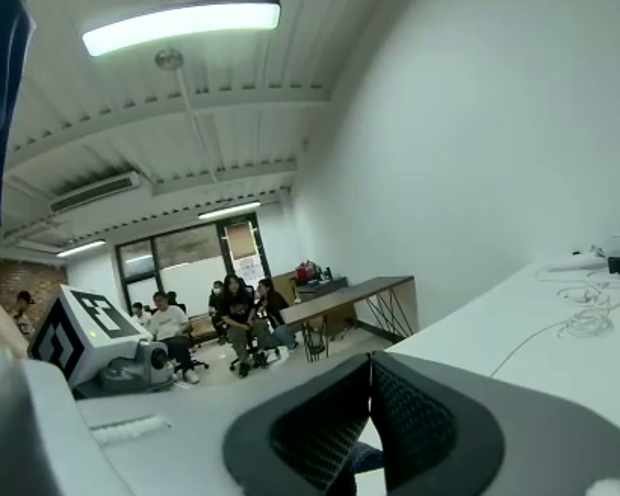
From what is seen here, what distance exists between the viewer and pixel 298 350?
9.577ft

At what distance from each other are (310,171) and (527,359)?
3.262 m

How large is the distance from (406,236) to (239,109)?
207.2 cm

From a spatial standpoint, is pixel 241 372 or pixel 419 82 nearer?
pixel 419 82

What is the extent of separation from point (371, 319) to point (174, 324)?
8.921 feet

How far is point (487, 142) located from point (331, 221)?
7.147 ft

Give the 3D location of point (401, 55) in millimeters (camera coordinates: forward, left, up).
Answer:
(1122, -508, 1261)

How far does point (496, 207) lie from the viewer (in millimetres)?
828

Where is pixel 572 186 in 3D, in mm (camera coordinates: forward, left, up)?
(464, -933, 232)

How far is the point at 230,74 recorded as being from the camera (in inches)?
72.26

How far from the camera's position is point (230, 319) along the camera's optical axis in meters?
2.800

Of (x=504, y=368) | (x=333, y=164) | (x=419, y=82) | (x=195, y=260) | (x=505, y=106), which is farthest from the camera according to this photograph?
(x=195, y=260)

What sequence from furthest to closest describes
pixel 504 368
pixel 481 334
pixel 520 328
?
pixel 481 334 > pixel 520 328 > pixel 504 368

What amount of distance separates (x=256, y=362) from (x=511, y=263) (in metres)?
2.822

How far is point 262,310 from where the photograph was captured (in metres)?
3.059

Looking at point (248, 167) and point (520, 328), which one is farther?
point (248, 167)

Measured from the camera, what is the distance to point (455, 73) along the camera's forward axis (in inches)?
31.99

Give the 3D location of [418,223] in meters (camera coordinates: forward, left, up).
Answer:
(1.410, -0.719, 0.171)

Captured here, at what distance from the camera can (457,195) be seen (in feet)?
3.421

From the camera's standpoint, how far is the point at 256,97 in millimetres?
2088

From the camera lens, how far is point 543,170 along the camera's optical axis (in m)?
0.562

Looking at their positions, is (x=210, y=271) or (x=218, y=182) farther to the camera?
(x=210, y=271)

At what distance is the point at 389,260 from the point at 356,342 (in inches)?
47.24
